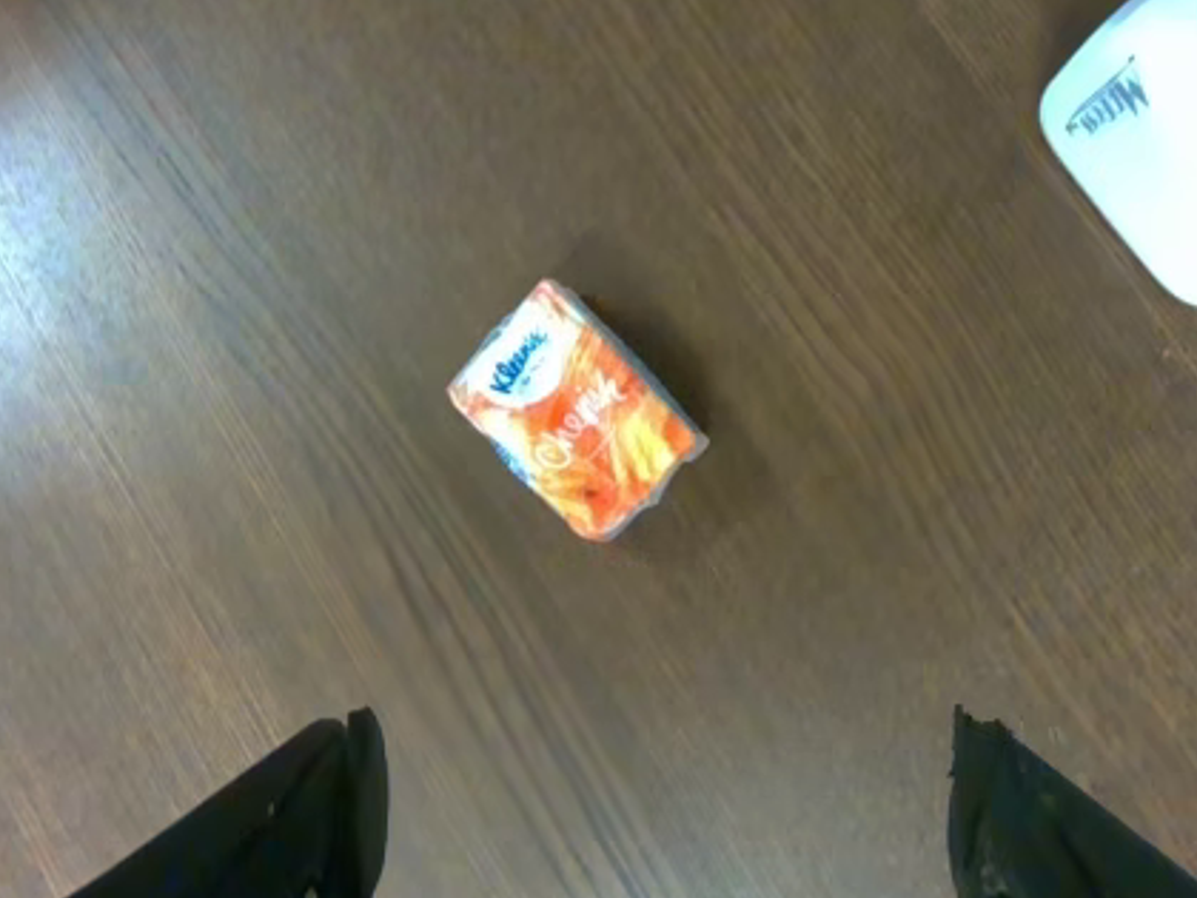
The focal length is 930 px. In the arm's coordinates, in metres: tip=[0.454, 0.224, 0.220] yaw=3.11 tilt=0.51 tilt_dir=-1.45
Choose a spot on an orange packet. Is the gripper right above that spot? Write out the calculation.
Orange packet: pixel (577, 414)
Spot straight below the gripper: (698, 590)
Offset right in the picture ≈ -0.039 m
Offset up in the picture ≈ 0.058 m
Picture right, in the arm's axes = (cos(yaw), sin(yaw)) = (cos(3.11), sin(3.11)) = (-1.000, 0.032)
Picture up, in the arm's axes = (-sin(yaw), cos(yaw)) = (-0.032, -1.000)
Move = offset right × picture right + offset up × picture up = -0.039 × (-1.000, 0.032) + 0.058 × (-0.032, -1.000) = (0.037, -0.059) m
Goal = tip + move = (0.454, 0.224) + (0.037, -0.059) = (0.491, 0.165) m
Distance to move = √(0.037² + (-0.059)²) = 0.070 m
Lined up (within 0.02 m)? 0.070 ≥ 0.02, so no
